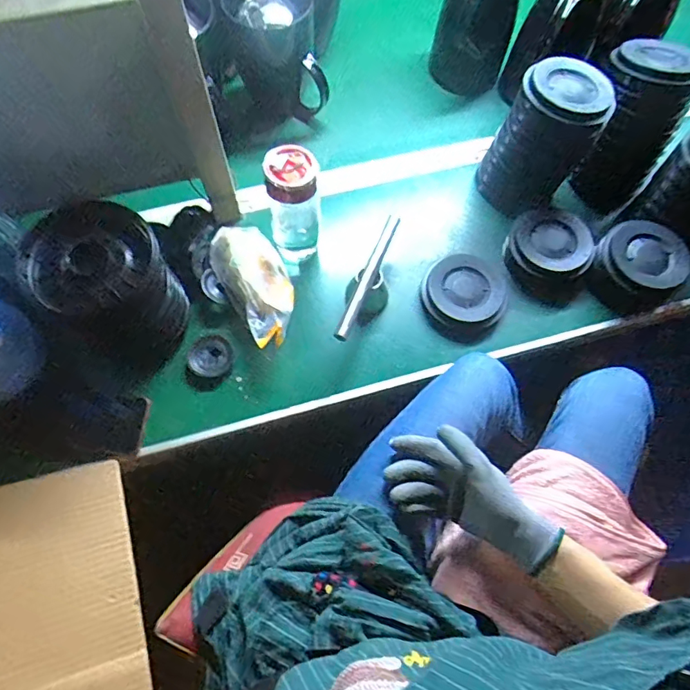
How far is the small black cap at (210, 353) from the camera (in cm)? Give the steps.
Opposite edges: (186, 357), (233, 357)
Real size ≈ 6.4 cm
Size in pixels = 233 - 186 = 47 px
Focal length ≈ 500 px
Depth = focal length × real size / size in pixels = 500 × 6.4 / 47 = 68.1 cm
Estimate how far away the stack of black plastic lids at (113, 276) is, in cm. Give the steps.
Opposite edges: (40, 219), (180, 343)
Real size ≈ 23.0 cm
Size in pixels = √((180 - 40)² + (343 - 219)²) = 187 px
Depth = focal length × real size / size in pixels = 500 × 23.0 / 187 = 61.5 cm
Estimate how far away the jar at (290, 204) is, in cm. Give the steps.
Opposite edges: (290, 144), (292, 262)
Real size ≈ 16.1 cm
Size in pixels = √((292 - 290)² + (262 - 144)²) = 118 px
Depth = focal length × real size / size in pixels = 500 × 16.1 / 118 = 68.2 cm
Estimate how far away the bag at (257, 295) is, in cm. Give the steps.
Opposite edges: (218, 229), (283, 341)
Real size ≈ 18.0 cm
Size in pixels = √((283 - 218)² + (341 - 229)²) = 129 px
Depth = focal length × real size / size in pixels = 500 × 18.0 / 129 = 69.8 cm
